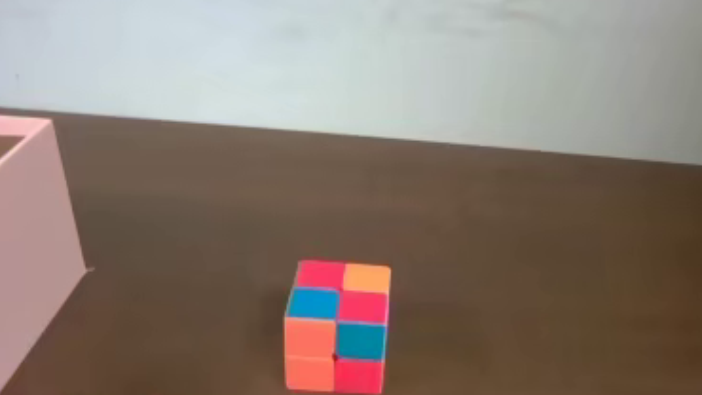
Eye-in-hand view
(1) Does the spot at (570, 78) lie beyond 81 centimetres of the camera? (Y/N)
Solution: N
(2) Range to the spot at (498, 215)? In centimetres, please. Number only.
Solution: 50.2
(3) depth of the spot at (156, 310)
In centimetres, please. Number only.
Solution: 38.1
(4) Could you figure out which of the spot at (65, 316) and the spot at (183, 228) is farther away?
Solution: spot at (183, 228)
